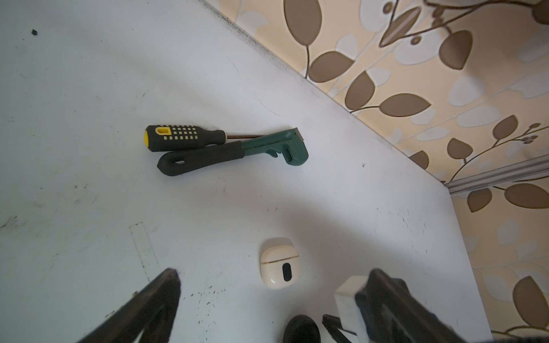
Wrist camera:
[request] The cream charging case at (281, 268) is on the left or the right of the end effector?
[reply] Looks like right.
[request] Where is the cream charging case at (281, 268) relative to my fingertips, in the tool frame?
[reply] You'd move 1.0 centimeters to the right, 11.4 centimeters down and 9.6 centimeters forward.
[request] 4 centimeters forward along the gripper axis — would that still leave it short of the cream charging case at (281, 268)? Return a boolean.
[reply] True
